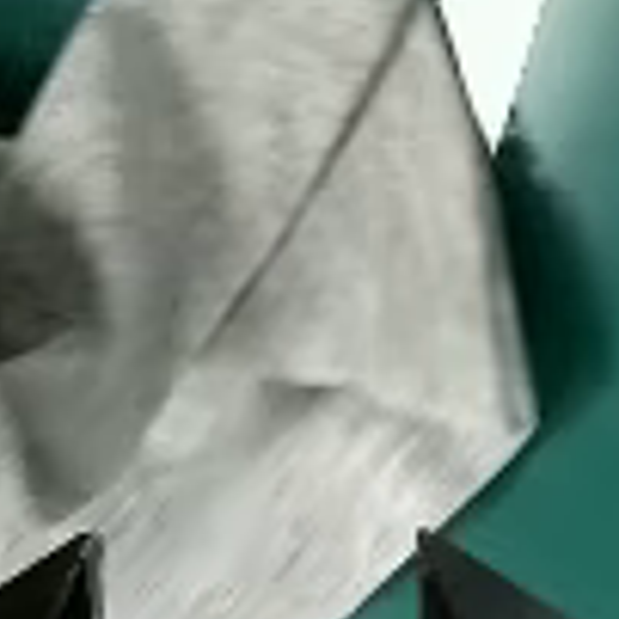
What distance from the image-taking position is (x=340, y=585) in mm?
282

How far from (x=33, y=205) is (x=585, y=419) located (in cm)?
10.9

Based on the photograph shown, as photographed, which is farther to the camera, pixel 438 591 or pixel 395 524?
pixel 395 524

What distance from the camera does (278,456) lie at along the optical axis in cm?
27.5

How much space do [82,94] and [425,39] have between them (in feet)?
0.21

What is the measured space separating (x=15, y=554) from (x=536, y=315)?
0.11 metres

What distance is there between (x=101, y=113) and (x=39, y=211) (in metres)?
0.02

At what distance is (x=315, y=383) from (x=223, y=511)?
35 millimetres

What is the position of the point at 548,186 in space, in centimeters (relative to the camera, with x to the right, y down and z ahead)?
(4.1, -2.1, 24.8)

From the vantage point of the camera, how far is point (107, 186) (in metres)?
0.26

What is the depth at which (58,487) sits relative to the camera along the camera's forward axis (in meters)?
0.27

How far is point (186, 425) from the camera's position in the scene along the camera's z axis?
27.4 cm

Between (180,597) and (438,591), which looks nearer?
(438,591)

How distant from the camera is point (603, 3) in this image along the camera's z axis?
23.5cm

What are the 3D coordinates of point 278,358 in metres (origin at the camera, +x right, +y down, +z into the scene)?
(-0.006, 0.009, 0.267)

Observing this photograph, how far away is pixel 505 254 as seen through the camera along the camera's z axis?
25.0 centimetres

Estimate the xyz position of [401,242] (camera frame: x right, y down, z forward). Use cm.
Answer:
(1.6, -1.2, 25.4)

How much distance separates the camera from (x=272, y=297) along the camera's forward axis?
0.868ft

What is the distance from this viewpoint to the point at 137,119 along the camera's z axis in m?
0.26

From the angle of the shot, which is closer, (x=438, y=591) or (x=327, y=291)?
(x=438, y=591)
